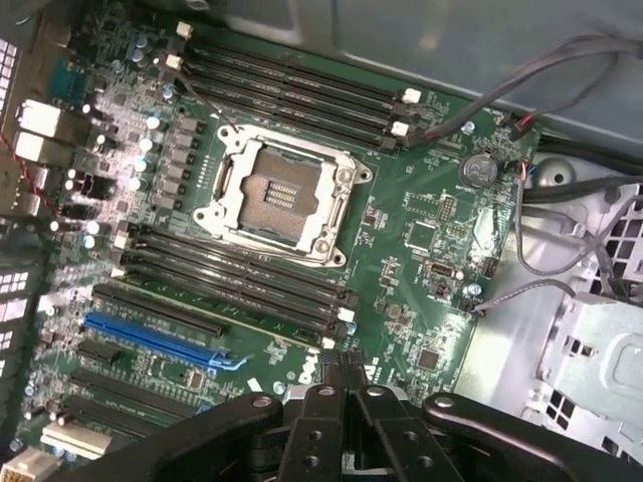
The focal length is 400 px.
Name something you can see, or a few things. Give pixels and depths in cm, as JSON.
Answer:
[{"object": "green motherboard", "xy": [421, 270], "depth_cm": 25.2}, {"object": "empty processor socket", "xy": [282, 197], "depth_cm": 25.4}]

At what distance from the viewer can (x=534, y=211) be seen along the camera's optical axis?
0.852ft

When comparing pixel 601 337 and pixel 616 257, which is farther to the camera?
pixel 616 257

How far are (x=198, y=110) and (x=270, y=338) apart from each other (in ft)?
0.515

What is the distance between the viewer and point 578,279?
0.259 meters

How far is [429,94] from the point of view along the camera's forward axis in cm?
24.8

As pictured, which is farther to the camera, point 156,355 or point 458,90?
point 156,355

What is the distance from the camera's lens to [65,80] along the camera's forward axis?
0.841ft

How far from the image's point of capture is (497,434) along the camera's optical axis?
0.289 ft

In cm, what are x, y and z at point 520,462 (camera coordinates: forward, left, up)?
(8.4, -4.3, -4.6)

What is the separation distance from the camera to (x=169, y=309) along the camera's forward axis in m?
0.255

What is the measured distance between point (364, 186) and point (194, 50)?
138mm

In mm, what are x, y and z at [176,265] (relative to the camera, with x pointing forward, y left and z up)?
(261, 95, -13)

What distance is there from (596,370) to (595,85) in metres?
0.131

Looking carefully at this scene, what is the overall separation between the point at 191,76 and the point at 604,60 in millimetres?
224

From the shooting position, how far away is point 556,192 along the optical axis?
0.254 meters

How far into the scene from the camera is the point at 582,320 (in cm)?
16.8

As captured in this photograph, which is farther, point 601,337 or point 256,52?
point 256,52
